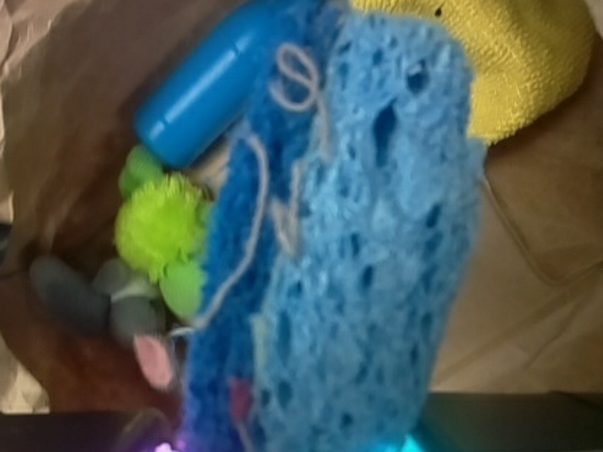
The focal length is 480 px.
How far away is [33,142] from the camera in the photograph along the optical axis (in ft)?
0.533

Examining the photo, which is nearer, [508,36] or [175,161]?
[508,36]

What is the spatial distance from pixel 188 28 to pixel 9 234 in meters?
0.115

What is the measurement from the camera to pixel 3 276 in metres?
0.173

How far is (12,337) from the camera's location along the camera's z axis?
15.6 centimetres

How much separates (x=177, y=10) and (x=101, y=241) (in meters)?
0.114

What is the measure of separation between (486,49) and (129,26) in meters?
0.134

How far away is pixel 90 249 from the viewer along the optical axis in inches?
9.18

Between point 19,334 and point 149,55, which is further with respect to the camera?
point 149,55

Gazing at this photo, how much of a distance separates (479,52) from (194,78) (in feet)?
0.356

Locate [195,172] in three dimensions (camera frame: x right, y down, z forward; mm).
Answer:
(-50, -26, 226)

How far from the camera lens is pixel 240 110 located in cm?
20.7

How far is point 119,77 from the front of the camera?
20.4cm

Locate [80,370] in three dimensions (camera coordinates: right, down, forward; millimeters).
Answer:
(-99, 64, 200)

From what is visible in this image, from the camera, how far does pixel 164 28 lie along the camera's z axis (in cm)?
20.2

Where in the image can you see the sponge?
[347,292]

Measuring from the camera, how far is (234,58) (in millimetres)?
196
